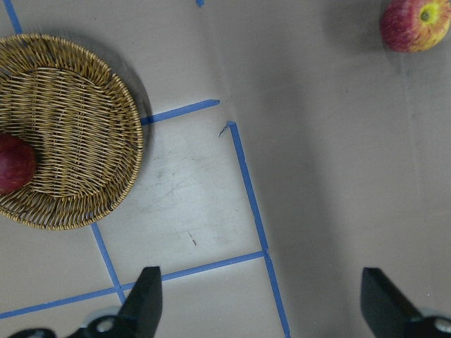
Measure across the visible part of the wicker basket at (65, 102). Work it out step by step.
Actual span: about 24.1 cm
Opposite edges: (71, 42), (71, 228)
Span in the image = 228 - 42 = 186 px
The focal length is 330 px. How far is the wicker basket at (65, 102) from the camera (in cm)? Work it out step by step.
Distance = focal length * actual span / span in the image = 330 * 24.1 / 186 = 42.8 cm
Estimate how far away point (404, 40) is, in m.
0.374
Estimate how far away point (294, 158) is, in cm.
46.0
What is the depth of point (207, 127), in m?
0.450
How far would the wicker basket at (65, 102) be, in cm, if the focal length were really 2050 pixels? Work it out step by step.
Distance = focal length * actual span / span in the image = 2050 * 24.1 / 186 = 265.6 cm
